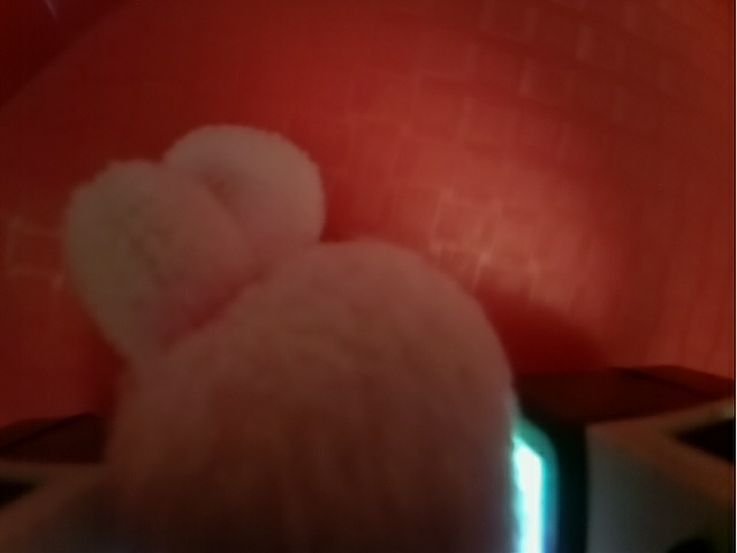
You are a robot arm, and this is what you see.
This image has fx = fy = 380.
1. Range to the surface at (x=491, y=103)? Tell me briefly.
From where the picture was taken, the surface at (x=491, y=103) is about 7.5 cm away.
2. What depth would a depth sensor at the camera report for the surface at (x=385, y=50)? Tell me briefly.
The distance from the camera to the surface at (x=385, y=50) is 7.3 cm.
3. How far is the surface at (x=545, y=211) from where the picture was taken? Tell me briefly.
The estimated depth of the surface at (x=545, y=211) from the camera is 7.9 cm.
